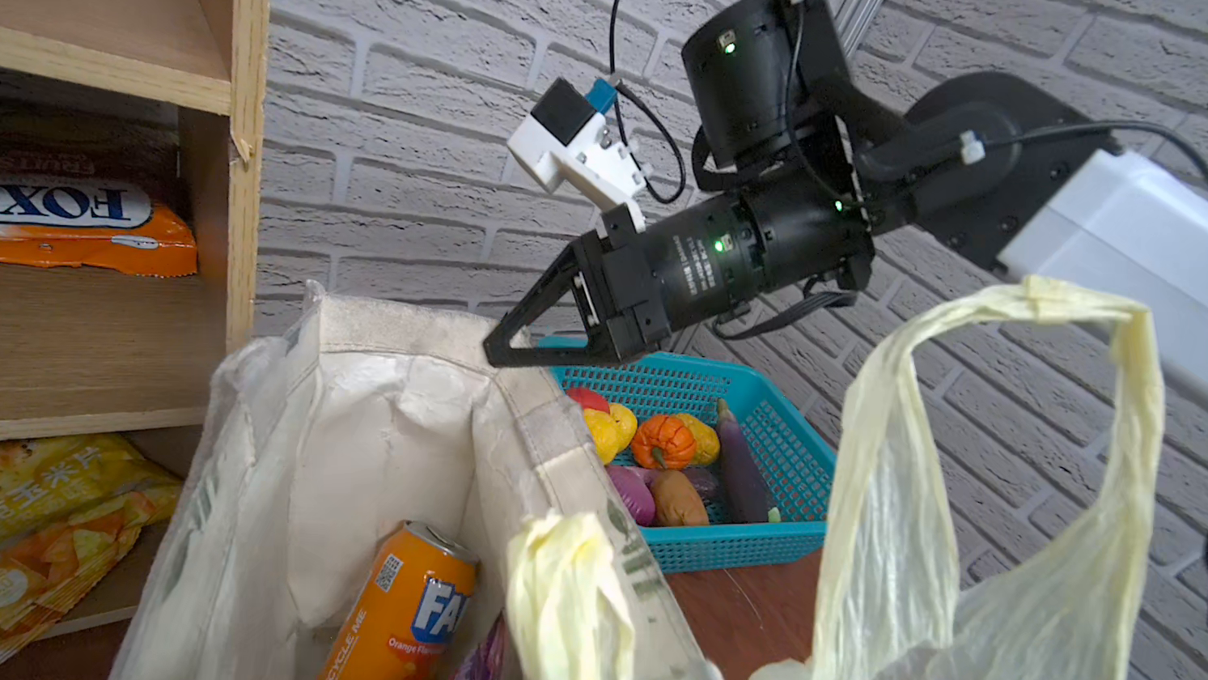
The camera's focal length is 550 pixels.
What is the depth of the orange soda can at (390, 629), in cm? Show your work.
Actual span ~ 5.3 cm
Edges: (352, 611), (441, 653)
Span in the image = sqrt((441 - 352)**2 + (653 - 611)**2) = 98 px
Depth = focal length * actual span / span in the image = 550 * 5.3 / 98 = 29.7 cm
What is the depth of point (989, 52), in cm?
61.9
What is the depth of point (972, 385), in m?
0.656
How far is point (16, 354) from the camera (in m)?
0.265
